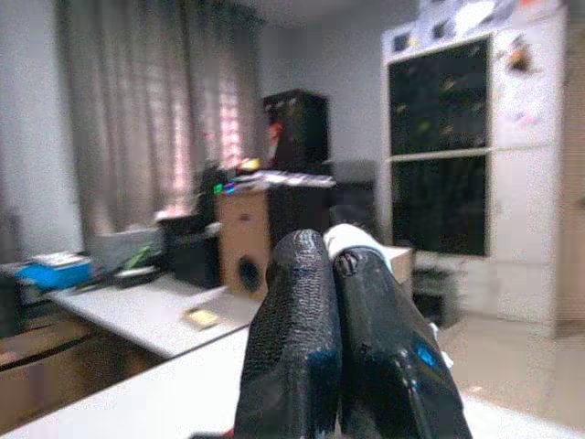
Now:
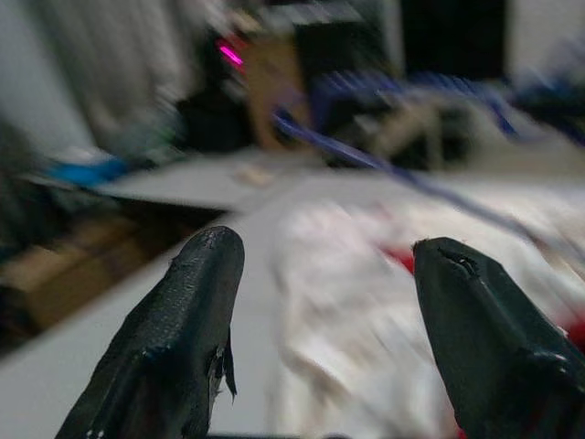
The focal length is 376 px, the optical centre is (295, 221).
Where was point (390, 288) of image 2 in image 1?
out of view
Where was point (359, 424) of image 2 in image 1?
out of view
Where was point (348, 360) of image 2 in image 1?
out of view
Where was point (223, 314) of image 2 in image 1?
on the gripper
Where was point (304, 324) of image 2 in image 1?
out of view
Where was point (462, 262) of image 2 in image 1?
on the gripper
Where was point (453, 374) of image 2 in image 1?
on the gripper
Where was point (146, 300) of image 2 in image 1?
on the gripper
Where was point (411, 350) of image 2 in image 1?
out of view
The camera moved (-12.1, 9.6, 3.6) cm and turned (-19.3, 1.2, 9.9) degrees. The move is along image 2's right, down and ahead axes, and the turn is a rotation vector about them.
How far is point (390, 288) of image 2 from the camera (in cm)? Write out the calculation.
Same point in image 1: out of view, so can't triangulate
Estimated depth ≈ 36.5 cm
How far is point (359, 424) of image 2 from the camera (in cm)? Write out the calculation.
Same point in image 1: out of view, so can't triangulate
Estimated depth ≈ 26.8 cm
